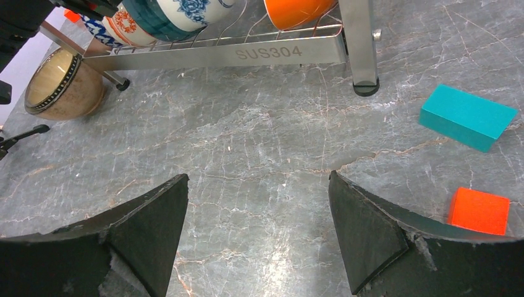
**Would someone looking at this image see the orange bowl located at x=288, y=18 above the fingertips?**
Yes.

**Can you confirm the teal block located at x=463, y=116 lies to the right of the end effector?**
Yes.

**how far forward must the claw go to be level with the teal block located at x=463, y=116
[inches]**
2.1 inches.

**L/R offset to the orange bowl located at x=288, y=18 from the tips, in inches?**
Right: 1.0 inches.

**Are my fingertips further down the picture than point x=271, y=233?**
No.

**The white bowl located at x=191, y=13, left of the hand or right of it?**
Left.

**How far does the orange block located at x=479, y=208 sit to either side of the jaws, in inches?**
Right: 5.3 inches.

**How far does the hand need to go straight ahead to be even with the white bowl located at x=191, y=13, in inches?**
6.4 inches.

